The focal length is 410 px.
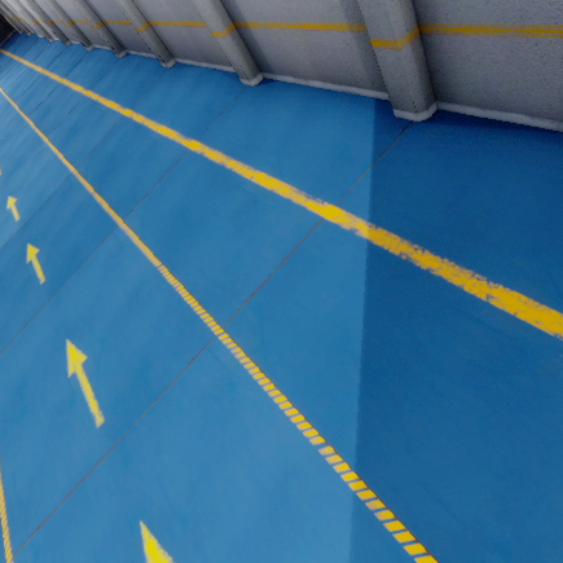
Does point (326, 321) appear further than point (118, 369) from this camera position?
No

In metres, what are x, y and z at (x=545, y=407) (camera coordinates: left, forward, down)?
(-1.96, 3.18, 0.95)

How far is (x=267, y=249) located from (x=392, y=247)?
5.50ft

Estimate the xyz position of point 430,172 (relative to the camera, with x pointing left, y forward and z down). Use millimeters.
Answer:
(-1667, 4921, -1209)

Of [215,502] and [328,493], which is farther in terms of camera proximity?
[215,502]

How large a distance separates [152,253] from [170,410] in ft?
9.72

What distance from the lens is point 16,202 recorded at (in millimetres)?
11630

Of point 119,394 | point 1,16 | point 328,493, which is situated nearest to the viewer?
point 328,493

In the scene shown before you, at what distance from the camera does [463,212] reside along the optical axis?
442cm

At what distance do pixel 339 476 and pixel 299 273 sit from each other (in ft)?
7.69

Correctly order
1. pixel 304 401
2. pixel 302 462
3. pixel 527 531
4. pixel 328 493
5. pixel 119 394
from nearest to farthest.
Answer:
pixel 527 531
pixel 328 493
pixel 302 462
pixel 304 401
pixel 119 394

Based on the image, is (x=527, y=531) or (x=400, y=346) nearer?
(x=527, y=531)

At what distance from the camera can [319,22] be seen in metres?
5.72

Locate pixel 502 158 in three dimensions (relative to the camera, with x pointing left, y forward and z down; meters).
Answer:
(-2.27, 4.56, -1.25)

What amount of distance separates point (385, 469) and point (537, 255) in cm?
230

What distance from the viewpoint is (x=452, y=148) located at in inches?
195

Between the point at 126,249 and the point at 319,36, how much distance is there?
14.8 feet

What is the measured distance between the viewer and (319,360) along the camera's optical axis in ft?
14.0

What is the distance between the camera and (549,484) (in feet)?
9.55

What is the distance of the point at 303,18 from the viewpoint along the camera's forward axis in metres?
5.89

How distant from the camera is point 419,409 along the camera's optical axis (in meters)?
3.56

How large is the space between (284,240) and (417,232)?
168 cm

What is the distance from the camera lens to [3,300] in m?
8.70
